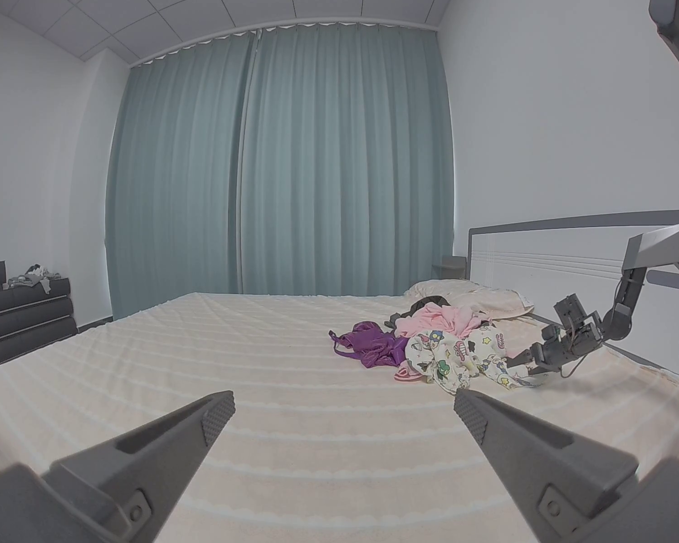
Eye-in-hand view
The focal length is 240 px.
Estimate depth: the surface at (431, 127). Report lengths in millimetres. It's about 1709 mm away.
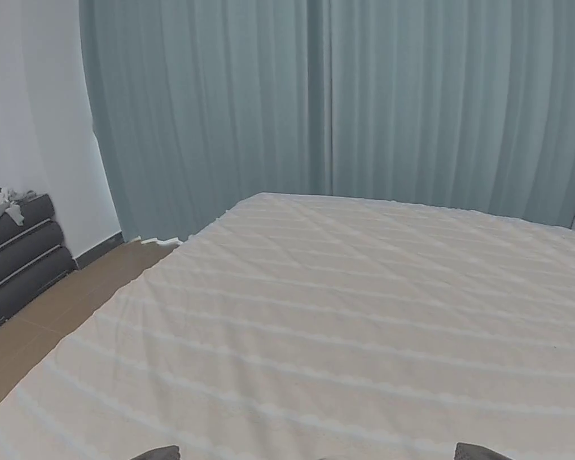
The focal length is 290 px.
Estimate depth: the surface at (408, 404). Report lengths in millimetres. It's about 309 mm away.
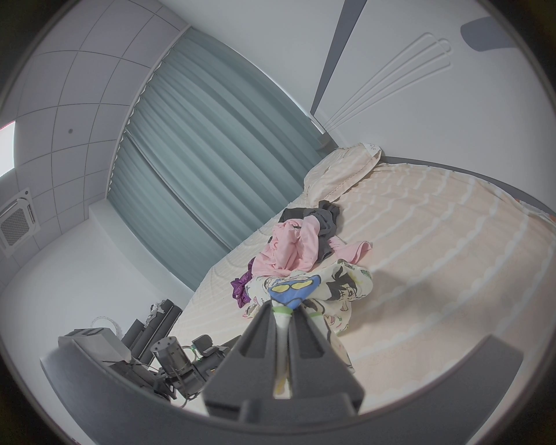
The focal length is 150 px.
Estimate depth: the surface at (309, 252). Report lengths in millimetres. It's about 437 mm away.
